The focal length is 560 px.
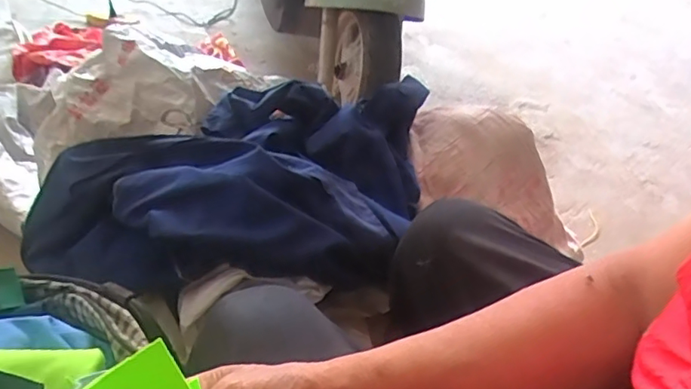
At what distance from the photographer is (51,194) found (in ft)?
2.519

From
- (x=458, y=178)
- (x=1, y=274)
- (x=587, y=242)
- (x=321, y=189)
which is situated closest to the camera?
(x=1, y=274)

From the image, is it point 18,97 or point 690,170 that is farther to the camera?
point 690,170

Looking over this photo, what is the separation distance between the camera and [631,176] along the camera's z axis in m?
1.353

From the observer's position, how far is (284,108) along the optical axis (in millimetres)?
923

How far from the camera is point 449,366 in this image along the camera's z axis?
1.085 ft

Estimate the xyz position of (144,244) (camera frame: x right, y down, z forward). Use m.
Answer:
(-0.262, 0.065, 0.728)

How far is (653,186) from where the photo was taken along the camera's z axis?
1.318 meters

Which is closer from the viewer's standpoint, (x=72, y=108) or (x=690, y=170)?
(x=72, y=108)

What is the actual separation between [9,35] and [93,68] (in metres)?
0.706

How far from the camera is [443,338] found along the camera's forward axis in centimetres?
34.5

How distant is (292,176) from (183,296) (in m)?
0.220

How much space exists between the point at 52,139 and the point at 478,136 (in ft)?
2.181

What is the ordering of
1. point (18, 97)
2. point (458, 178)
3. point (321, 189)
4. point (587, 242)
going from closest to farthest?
point (321, 189) < point (458, 178) < point (18, 97) < point (587, 242)

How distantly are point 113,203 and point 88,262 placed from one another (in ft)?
0.290

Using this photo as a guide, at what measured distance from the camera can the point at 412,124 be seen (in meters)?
0.982

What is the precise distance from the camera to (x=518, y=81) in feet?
5.472

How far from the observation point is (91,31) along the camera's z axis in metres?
1.561

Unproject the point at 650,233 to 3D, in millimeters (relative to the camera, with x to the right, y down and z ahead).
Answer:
(650, 83, 1192)

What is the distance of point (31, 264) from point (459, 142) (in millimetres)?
675

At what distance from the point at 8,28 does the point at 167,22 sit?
1.581 feet

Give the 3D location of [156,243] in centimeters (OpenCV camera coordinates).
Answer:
(-24.3, 6.3, 72.1)

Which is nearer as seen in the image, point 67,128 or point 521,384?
point 521,384
